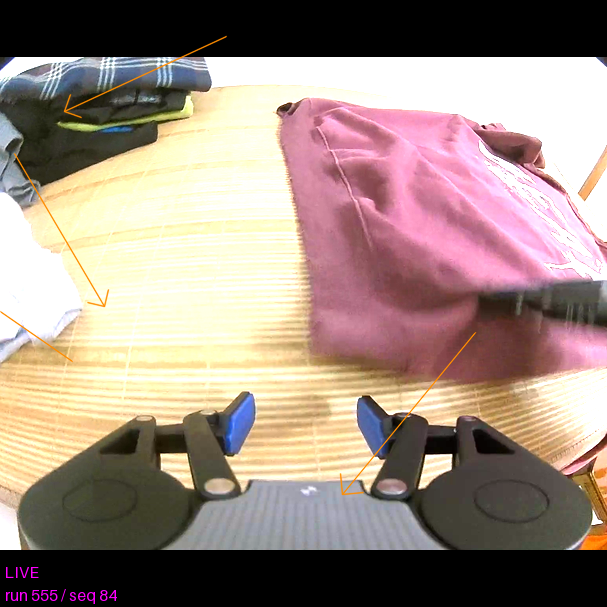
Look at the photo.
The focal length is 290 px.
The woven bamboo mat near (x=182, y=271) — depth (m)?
0.215 metres
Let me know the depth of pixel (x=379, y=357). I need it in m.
0.184 metres
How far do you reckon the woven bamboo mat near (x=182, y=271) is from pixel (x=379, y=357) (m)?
0.160 metres
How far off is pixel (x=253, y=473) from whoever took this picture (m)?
0.140 metres
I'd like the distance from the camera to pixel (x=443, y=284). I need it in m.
0.196 metres
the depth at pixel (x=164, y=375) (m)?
0.167 metres
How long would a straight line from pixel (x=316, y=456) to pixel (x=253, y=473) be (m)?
0.037 metres
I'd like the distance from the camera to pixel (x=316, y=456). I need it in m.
0.149 metres
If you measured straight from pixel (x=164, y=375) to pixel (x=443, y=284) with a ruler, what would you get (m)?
0.202 metres
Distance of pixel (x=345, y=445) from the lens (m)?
0.153 metres
